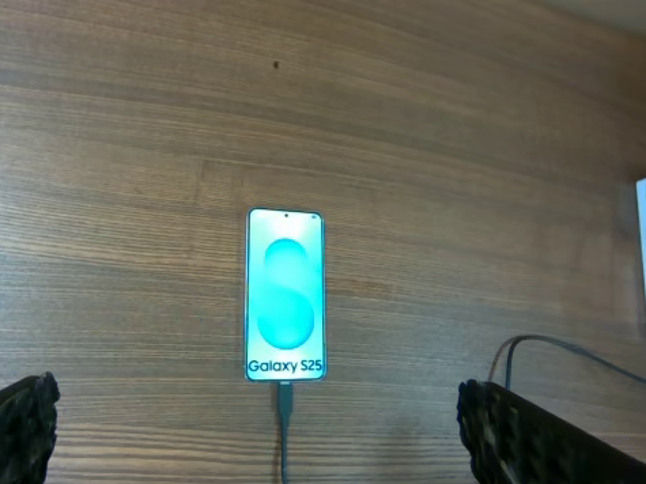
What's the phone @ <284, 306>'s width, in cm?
6.9cm
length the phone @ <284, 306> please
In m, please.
0.144m
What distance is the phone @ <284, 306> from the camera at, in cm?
37.7cm
